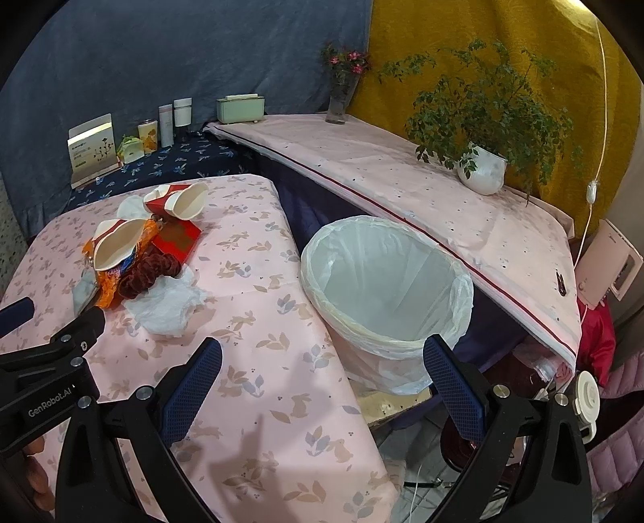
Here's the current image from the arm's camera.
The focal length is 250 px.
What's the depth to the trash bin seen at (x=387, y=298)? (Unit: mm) I'd estimate 505 mm.
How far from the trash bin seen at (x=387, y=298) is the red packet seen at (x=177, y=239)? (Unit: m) Straight line: 0.403 m.
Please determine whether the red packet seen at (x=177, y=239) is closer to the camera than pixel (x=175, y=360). no
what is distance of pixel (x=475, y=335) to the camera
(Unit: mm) 550 mm from the camera.
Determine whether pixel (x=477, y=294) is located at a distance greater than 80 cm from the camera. no
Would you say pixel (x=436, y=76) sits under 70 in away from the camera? yes
